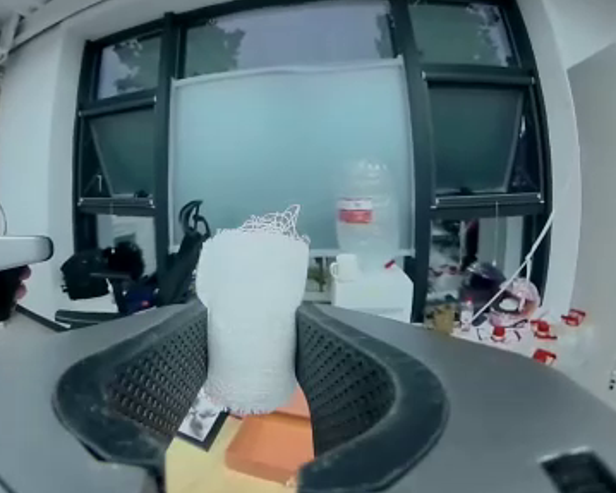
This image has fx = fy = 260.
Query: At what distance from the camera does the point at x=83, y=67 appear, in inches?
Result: That's 51.2 inches.
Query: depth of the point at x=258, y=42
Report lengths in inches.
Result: Around 53.5 inches.
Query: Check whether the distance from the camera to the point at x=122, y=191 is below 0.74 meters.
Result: No
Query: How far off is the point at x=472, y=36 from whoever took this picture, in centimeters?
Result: Around 127.9 centimeters.
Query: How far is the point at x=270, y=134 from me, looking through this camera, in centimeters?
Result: About 150.2 centimeters from the camera.
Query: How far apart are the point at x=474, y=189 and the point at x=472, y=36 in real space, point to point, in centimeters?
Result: Roughly 103.6 centimeters in a straight line.
